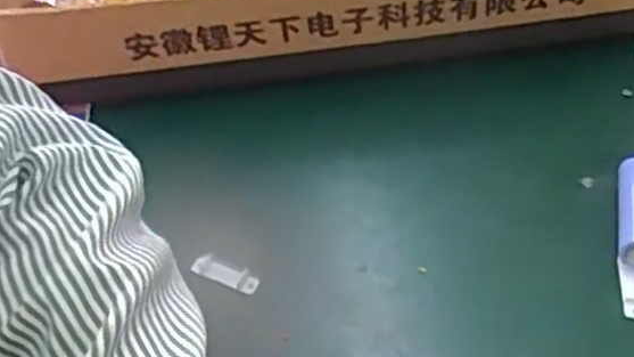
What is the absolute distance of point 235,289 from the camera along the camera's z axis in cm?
43.3

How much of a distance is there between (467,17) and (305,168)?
0.131 metres

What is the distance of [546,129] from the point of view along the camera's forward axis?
489 mm

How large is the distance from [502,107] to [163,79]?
0.204m

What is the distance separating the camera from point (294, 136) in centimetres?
51.3

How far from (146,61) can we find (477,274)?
23.2 cm

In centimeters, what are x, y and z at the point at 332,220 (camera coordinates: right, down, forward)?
(0.9, 2.3, 46.8)

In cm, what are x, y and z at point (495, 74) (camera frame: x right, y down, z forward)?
(11.0, -6.3, 52.3)

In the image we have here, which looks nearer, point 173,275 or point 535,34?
point 173,275

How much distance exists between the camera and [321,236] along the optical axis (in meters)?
0.460

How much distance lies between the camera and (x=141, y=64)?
1.688 feet

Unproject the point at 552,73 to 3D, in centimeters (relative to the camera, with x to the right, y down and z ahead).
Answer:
(14.5, -6.4, 52.1)

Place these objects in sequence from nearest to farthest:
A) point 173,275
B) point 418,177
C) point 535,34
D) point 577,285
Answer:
1. point 173,275
2. point 577,285
3. point 418,177
4. point 535,34

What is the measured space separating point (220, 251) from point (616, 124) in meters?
0.234

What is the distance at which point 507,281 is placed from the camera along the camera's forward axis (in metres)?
0.423

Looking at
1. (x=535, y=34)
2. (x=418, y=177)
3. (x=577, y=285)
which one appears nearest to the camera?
(x=577, y=285)

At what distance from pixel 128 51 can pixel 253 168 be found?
100mm

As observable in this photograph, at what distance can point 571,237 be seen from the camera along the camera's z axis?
17.18 inches

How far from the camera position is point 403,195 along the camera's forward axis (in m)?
0.476

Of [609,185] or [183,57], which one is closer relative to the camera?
[609,185]

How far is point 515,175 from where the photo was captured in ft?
1.545

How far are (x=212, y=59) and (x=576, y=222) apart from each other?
23.2 cm

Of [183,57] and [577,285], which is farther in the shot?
[183,57]
